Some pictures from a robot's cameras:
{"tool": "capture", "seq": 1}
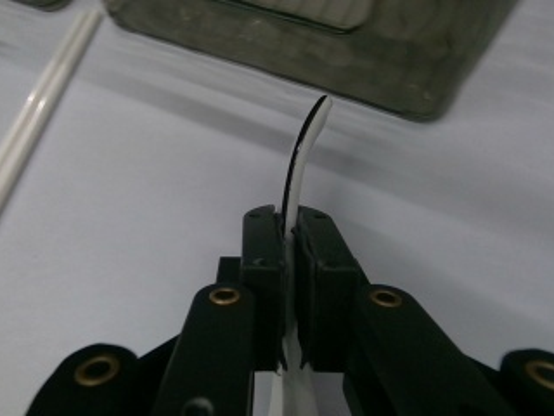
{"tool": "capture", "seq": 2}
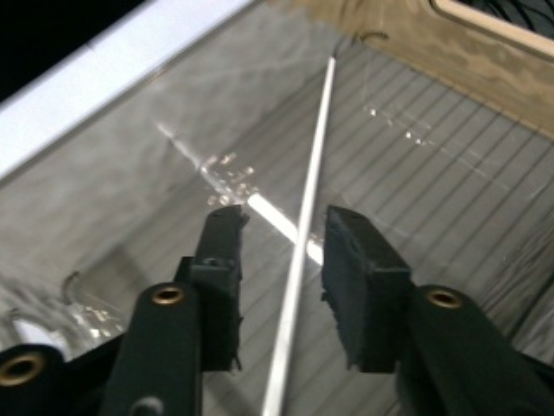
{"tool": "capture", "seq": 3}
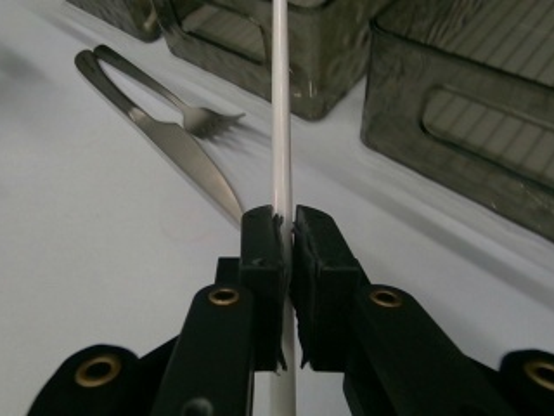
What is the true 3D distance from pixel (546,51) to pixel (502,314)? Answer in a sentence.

Pixel (546,51) and pixel (502,314) are 18.4 cm apart.

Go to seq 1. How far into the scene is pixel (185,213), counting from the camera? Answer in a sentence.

Looking through the camera, pixel (185,213) is about 12.7 cm away.

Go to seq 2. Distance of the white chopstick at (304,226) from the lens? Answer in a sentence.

Along the camera's viewing axis, the white chopstick at (304,226) is 19.8 cm out.

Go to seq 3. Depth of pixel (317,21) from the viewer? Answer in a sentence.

Looking through the camera, pixel (317,21) is about 18.3 cm away.

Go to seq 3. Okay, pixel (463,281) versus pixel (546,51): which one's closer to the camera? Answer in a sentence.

Pixel (463,281) and pixel (546,51) differ in depth, and the closer of them is pixel (463,281).

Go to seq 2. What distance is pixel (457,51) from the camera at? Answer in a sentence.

Relative to the camera, pixel (457,51) sits at a depth of 22.8 cm.

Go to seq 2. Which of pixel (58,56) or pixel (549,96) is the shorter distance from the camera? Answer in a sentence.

Pixel (58,56) and pixel (549,96) differ in depth, and the closer of them is pixel (549,96).

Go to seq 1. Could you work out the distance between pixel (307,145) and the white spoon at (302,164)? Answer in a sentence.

A string stretched from pixel (307,145) to the white spoon at (302,164) would measure 1.2 cm.

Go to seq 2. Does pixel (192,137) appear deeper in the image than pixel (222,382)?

yes

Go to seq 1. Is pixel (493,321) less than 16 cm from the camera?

yes

